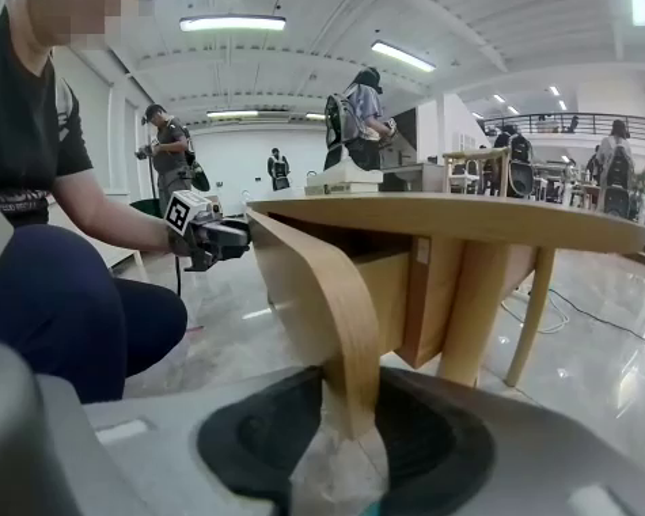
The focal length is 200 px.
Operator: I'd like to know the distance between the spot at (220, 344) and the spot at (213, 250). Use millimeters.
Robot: 435 mm
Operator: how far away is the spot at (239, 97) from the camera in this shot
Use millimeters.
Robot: Depth: 3999 mm.
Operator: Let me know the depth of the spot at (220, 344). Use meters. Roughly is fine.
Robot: It's 0.68 m away.
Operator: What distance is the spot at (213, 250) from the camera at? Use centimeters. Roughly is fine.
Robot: Maybe 43 cm.
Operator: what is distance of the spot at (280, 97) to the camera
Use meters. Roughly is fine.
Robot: The camera is 4.23 m from the spot at (280, 97).
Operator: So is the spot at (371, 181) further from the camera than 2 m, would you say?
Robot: no
